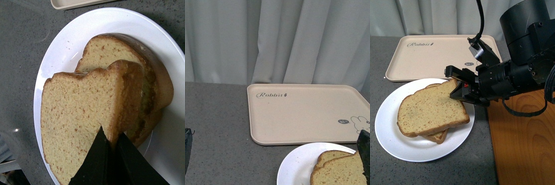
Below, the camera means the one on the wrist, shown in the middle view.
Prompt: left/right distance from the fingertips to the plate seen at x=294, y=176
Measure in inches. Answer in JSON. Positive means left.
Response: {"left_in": -2.7}

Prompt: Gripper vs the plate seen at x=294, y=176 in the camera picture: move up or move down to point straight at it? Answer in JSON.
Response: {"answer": "down"}

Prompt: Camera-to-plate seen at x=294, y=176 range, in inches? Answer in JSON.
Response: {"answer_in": 14.8}

